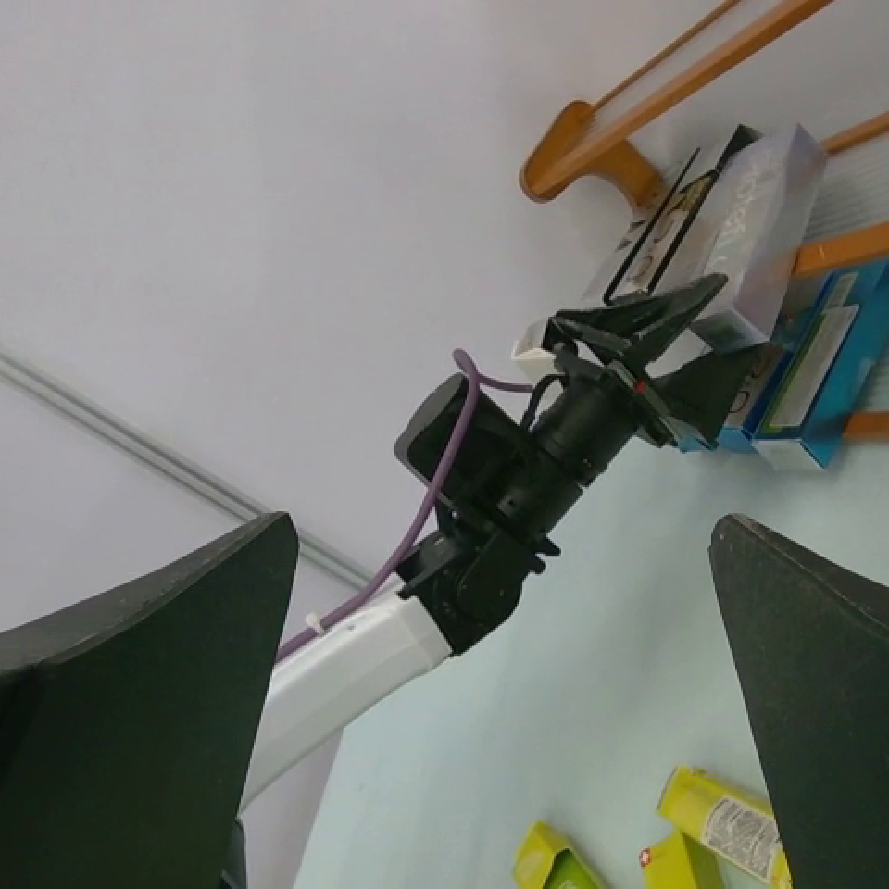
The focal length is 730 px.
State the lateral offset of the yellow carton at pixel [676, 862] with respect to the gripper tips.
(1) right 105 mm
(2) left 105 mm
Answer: 1
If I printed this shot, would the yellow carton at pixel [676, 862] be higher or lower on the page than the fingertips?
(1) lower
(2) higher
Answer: 1
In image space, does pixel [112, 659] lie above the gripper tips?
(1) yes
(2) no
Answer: 2
